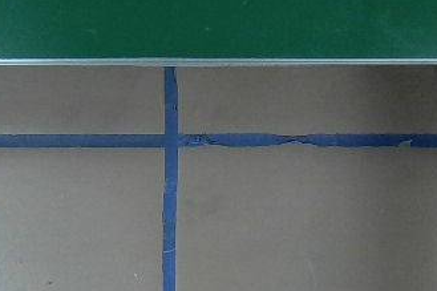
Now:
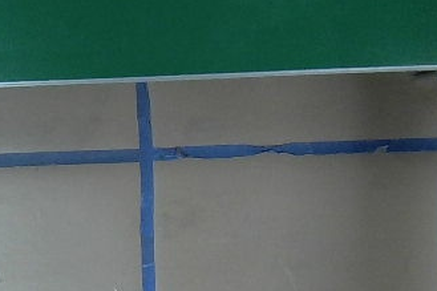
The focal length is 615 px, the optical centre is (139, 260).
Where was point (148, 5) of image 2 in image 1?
out of view
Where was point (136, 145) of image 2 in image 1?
[161, 130]
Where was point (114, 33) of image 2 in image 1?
[150, 15]
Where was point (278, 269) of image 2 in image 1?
[298, 259]
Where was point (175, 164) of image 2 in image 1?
[201, 150]
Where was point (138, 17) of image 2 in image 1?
[174, 0]
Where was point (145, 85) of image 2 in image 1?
[173, 70]
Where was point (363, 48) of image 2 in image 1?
[396, 39]
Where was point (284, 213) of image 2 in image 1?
[307, 203]
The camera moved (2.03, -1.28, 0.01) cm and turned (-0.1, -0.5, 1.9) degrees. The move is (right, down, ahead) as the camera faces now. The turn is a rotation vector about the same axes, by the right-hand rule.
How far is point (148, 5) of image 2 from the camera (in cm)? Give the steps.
Match in image 1: out of view, so can't triangulate
Depth ≈ 38.2 cm
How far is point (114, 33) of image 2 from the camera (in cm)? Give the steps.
Match in image 1: (150, 15)
Lens distortion: small
Without the rotation = (150, 15) rotated by (0.1, 0.5, -1.9) degrees = (147, 13)
Parallax in x = 147 − 114 = 33 px
Pixels from centre = 147 − 139 = 8 px
Depth = (focal length × move right − pixels from centre × move ahead) / parallax = (615 × 2.03 − 8 × 0.01) / 33 = (1248.45 − 0.08) / 33 = 1248.37 / 33 = 37.8 cm
